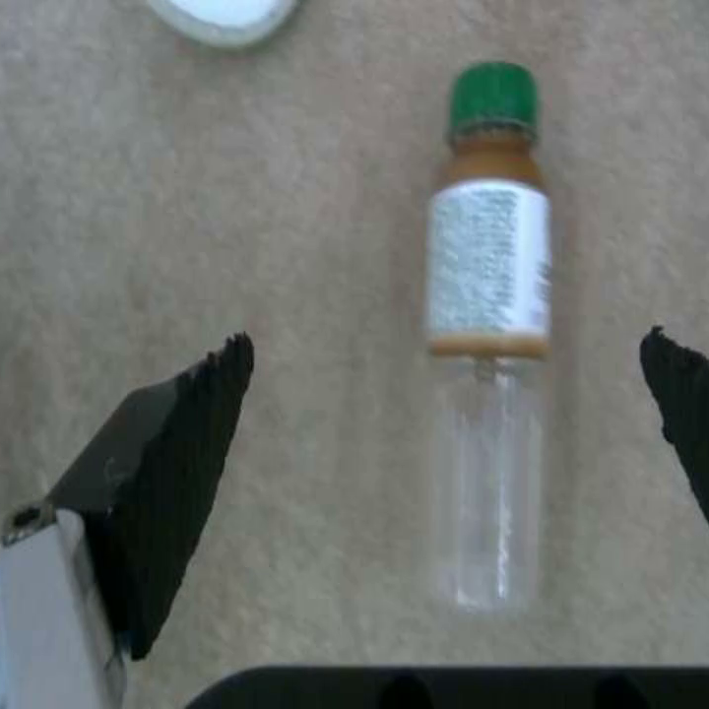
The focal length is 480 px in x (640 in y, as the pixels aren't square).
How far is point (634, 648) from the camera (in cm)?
22.8
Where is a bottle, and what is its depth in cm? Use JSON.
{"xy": [487, 239], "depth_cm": 19.9}
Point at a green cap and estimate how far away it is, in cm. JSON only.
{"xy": [494, 92], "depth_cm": 20.6}
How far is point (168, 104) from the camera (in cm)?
27.6
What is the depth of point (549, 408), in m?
0.236
